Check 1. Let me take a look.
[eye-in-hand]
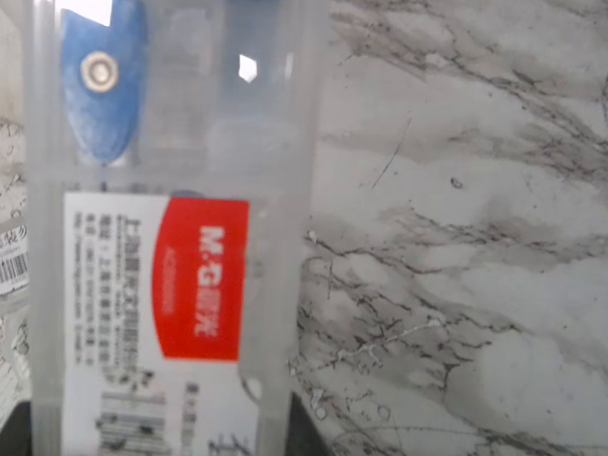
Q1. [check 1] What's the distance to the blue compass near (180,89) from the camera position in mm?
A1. 56 millimeters

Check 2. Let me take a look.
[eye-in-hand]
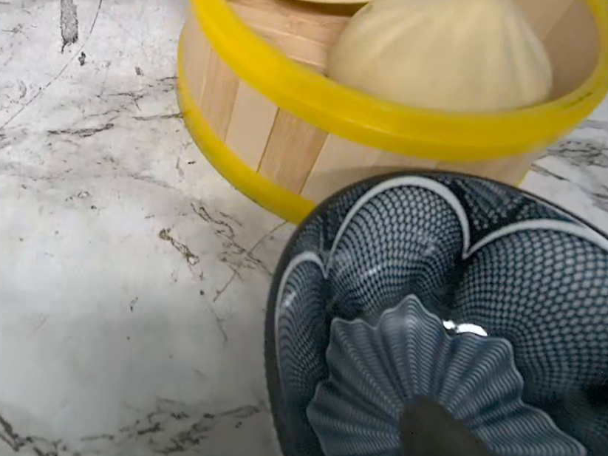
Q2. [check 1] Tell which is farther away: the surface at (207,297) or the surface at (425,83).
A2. the surface at (425,83)

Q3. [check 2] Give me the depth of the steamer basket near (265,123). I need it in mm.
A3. 180 millimeters

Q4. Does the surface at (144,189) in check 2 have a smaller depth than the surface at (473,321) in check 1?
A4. yes

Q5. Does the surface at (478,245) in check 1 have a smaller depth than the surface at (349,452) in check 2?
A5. no

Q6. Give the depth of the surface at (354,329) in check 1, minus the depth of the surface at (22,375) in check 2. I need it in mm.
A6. 125 millimeters

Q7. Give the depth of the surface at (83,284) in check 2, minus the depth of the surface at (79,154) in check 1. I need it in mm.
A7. 118 millimeters

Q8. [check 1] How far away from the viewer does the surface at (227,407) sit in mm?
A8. 66 millimeters

